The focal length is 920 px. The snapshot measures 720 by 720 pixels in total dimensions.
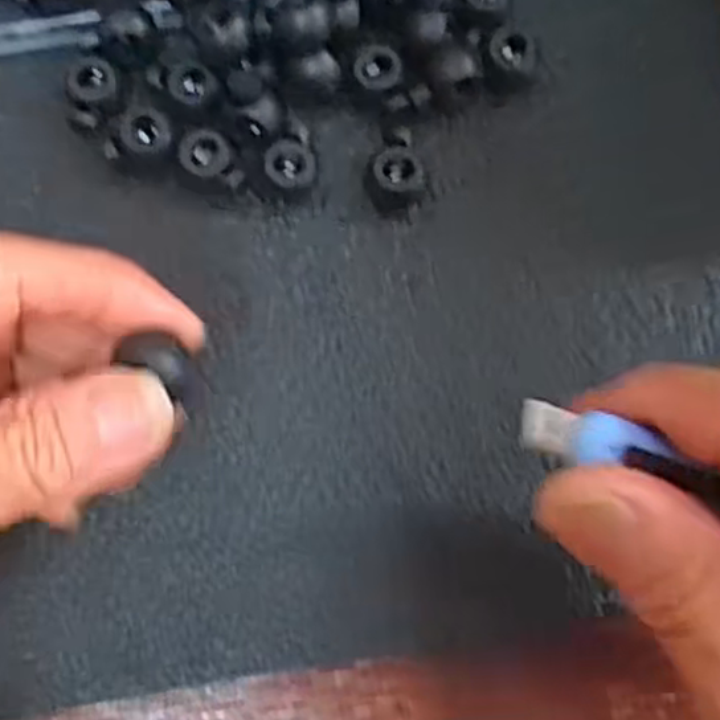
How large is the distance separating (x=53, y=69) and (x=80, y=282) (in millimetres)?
124

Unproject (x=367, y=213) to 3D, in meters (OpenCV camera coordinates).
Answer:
(0.002, -0.043, 0.275)

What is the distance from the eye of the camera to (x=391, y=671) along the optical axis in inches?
9.84

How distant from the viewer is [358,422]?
0.864ft

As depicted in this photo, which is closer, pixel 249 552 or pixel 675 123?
pixel 249 552

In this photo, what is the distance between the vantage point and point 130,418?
0.591ft

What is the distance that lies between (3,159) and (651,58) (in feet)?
0.662

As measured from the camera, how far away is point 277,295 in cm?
26.9

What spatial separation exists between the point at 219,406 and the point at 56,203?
8.1 centimetres

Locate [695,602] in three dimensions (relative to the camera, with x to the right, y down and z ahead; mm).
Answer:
(58, 42, 164)

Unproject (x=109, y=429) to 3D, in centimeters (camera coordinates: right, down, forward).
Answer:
(-5.0, 1.4, 17.9)

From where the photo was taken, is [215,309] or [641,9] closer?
[215,309]

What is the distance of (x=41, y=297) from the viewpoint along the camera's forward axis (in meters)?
0.177

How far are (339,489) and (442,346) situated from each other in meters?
0.051

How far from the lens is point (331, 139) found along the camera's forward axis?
0.280 m

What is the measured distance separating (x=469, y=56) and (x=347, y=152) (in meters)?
0.044

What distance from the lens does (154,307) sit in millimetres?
189

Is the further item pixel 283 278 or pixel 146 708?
pixel 283 278

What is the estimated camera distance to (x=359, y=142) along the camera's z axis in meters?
0.280

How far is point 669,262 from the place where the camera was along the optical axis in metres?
0.277
